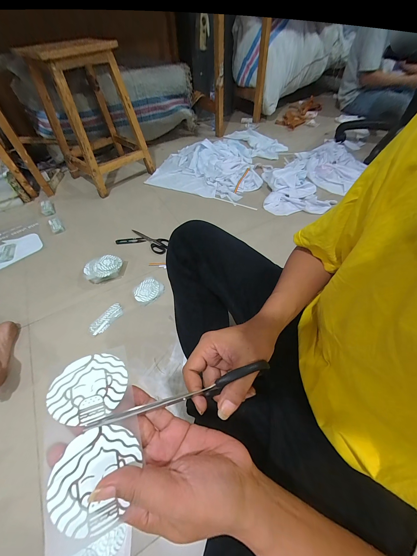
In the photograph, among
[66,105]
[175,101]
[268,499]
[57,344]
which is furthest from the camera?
[175,101]

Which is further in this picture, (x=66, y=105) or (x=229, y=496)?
(x=66, y=105)

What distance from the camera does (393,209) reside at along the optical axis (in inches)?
9.05

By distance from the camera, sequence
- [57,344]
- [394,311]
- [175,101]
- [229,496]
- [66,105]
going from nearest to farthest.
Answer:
1. [229,496]
2. [394,311]
3. [57,344]
4. [66,105]
5. [175,101]

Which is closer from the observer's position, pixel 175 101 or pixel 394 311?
pixel 394 311

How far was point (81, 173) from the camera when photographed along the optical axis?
3.594 ft

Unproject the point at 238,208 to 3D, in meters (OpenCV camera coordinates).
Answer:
(0.130, -0.303, 0.975)

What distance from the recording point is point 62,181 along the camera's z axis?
1.159 m

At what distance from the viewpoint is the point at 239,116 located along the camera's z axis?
60.61 inches

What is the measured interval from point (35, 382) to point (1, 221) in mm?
840

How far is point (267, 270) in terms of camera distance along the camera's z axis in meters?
0.490

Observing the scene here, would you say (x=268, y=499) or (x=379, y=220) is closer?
(x=268, y=499)

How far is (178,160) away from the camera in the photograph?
122.4cm

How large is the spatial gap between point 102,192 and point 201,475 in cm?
111.3

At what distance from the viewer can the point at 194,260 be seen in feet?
1.496

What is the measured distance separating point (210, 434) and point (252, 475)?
0.051 m

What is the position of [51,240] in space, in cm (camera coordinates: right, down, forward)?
(-62.7, -14.9, 88.9)

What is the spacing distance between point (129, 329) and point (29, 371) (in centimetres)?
26.5

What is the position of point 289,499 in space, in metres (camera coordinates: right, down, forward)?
(0.081, 0.220, 0.221)

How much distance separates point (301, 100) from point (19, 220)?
6.802 ft

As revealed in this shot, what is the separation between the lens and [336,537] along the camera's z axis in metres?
0.219

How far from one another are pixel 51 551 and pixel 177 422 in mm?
115

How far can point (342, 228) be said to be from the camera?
329 mm
